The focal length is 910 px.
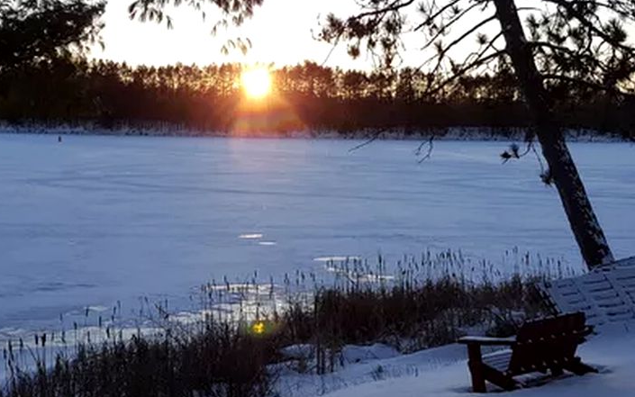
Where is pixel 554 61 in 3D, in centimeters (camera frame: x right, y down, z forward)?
(262, -152, 1035)

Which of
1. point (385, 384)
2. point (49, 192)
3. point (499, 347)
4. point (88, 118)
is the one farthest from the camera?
point (49, 192)

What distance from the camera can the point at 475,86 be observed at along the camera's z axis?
10901 mm

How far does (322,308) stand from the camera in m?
11.2

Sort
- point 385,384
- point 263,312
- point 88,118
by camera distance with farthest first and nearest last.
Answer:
point 263,312, point 385,384, point 88,118

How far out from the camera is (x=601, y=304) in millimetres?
9221

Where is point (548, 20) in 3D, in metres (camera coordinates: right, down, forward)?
(2.54, -1.98, 10.29)

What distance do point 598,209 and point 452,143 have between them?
51.9 meters

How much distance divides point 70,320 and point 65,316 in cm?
25

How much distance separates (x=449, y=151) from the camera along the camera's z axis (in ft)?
196

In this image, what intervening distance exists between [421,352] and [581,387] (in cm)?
327

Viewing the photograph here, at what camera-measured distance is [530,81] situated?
10441mm

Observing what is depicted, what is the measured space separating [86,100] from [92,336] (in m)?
5.68

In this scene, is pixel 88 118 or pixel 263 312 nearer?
pixel 88 118

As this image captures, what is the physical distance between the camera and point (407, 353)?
9765 millimetres

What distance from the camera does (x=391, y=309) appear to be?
452 inches

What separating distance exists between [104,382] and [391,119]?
5196 millimetres

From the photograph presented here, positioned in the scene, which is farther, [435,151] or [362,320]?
[435,151]

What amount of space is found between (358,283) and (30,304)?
4.58m

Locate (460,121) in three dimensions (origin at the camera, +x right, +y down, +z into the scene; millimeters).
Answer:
(1830, -999, 11894)

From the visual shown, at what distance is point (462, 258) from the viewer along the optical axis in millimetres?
15652

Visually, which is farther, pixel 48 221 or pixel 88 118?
pixel 48 221

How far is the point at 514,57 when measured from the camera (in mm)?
10374
